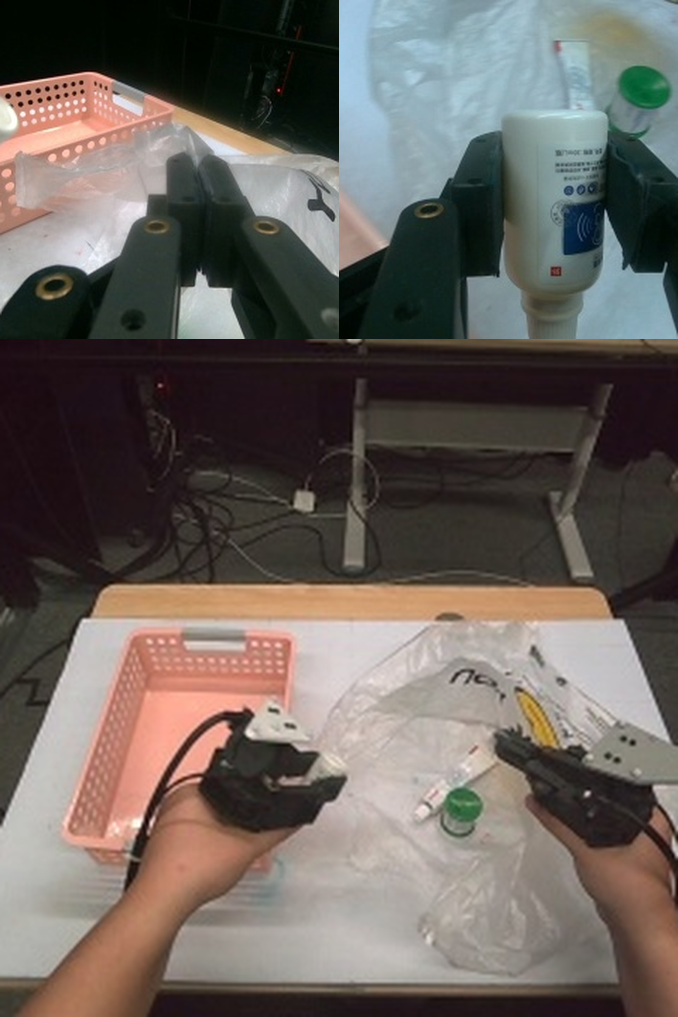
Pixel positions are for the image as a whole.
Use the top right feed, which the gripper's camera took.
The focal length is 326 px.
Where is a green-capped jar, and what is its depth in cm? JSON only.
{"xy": [639, 96], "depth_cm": 23.0}
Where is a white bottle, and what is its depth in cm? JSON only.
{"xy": [555, 198], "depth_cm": 9.3}
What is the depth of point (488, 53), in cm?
30.4
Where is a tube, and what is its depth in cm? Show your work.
Location: (576, 71)
Opposite edges: (564, 77), (590, 73)
Size in the image = sqrt((590 - 564)^2 + (77 - 73)^2) = 26 px
Actual size: about 2.5 cm
Distance = focal length * actual size / size in the image = 326 * 2.5 / 26 = 31.3 cm
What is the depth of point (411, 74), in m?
0.288
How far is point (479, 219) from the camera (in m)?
0.079
